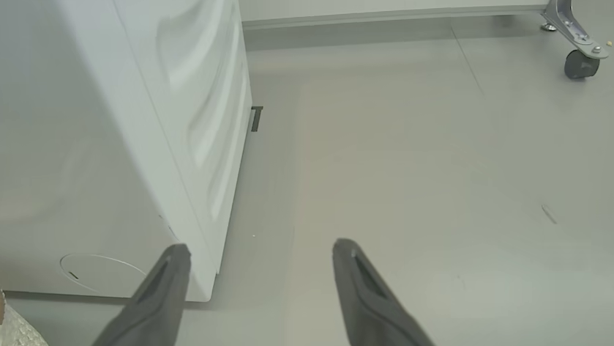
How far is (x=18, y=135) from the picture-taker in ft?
0.743

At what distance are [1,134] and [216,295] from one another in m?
0.303

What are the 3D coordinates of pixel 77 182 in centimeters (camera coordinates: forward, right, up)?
(26.0, -17.5, -0.7)

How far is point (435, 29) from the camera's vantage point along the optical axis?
0.910 meters

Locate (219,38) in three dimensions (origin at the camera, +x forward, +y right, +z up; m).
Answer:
(0.451, -0.107, 0.163)

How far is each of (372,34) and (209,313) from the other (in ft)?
2.407

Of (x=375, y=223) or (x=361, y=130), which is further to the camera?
(x=361, y=130)

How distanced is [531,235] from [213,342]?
17.11 inches

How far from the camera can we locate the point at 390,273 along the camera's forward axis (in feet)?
1.542

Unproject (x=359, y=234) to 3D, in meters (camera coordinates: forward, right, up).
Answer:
(0.514, 0.072, -0.086)

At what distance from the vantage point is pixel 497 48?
0.848 m

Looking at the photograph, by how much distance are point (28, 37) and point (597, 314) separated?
589 mm

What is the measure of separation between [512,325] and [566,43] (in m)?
0.696

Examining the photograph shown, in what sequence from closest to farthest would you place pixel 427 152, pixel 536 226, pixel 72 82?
pixel 72 82 < pixel 536 226 < pixel 427 152

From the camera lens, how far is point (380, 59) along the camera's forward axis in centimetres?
83.3

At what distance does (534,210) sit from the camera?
541 millimetres

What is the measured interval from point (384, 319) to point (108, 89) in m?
0.201

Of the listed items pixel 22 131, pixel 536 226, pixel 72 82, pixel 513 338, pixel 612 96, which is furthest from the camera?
pixel 612 96

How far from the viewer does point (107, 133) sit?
0.737 feet

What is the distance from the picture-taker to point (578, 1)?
991mm

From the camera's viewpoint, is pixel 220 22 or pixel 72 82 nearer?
pixel 72 82

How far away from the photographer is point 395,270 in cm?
47.5

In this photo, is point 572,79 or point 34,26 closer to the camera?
point 34,26
